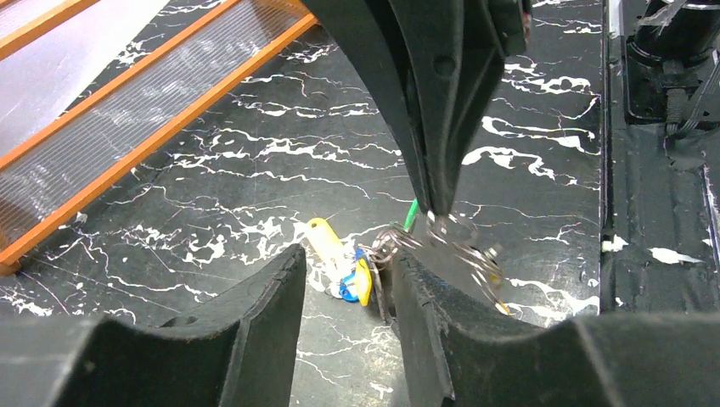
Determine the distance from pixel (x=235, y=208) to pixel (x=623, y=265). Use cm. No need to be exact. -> 34 cm
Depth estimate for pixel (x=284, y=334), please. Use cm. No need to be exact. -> 10 cm
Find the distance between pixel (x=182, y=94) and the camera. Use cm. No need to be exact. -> 49 cm
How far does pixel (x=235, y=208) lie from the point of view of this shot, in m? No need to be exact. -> 0.37 m
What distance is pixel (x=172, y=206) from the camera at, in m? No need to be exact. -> 0.39 m
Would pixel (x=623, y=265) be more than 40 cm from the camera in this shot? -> no
